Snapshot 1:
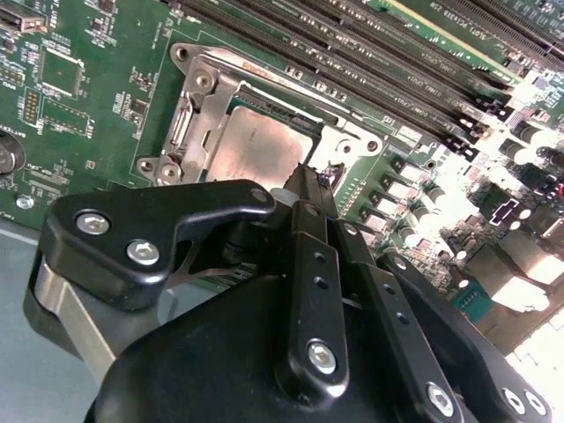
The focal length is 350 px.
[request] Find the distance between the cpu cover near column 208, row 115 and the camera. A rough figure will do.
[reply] Roughly 6 in.
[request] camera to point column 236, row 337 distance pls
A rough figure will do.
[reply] Roughly 3 in.
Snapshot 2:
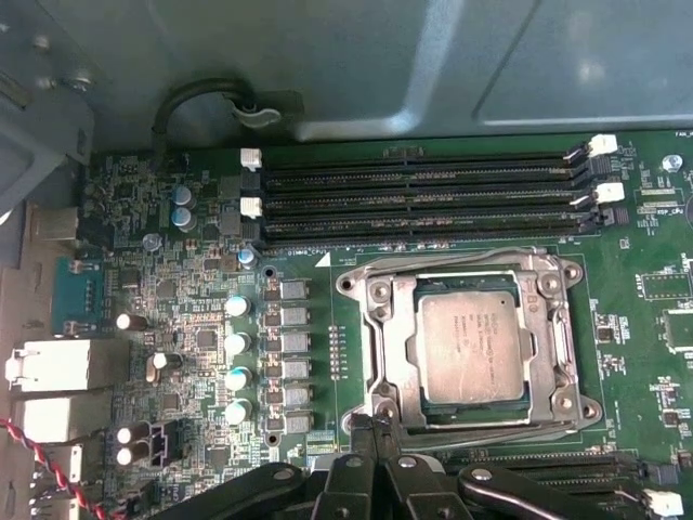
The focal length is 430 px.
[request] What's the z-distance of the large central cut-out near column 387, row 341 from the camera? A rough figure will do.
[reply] Roughly 7 in.
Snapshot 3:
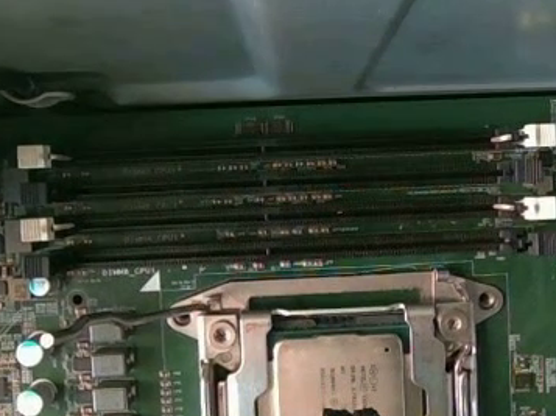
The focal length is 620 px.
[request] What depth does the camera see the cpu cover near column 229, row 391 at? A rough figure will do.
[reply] Roughly 7 in.
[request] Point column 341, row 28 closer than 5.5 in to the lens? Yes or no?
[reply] Yes.
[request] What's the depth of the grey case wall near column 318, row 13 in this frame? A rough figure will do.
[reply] Roughly 4 in.
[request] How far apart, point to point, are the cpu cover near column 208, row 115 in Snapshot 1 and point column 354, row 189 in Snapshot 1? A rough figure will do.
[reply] Roughly 3 in.
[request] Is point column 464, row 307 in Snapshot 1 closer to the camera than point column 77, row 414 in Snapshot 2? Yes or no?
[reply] No.
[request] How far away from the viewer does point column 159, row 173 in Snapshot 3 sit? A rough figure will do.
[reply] Roughly 7 in.
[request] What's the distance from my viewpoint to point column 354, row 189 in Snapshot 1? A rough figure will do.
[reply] Roughly 7 in.
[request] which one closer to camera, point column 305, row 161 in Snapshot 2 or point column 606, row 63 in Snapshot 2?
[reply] Point column 606, row 63 in Snapshot 2.
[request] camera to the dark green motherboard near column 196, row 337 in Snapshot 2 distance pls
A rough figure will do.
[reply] Roughly 7 in.
